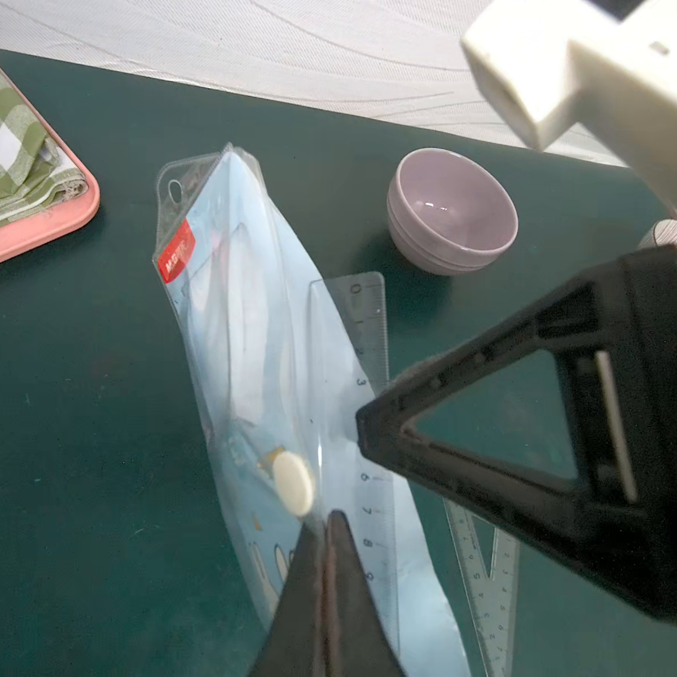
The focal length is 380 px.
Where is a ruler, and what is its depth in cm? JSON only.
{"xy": [486, 560], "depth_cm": 24.7}
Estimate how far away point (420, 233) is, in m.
0.300
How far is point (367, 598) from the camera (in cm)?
6.8
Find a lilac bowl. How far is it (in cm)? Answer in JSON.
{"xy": [452, 215], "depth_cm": 36.1}
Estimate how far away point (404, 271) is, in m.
0.350
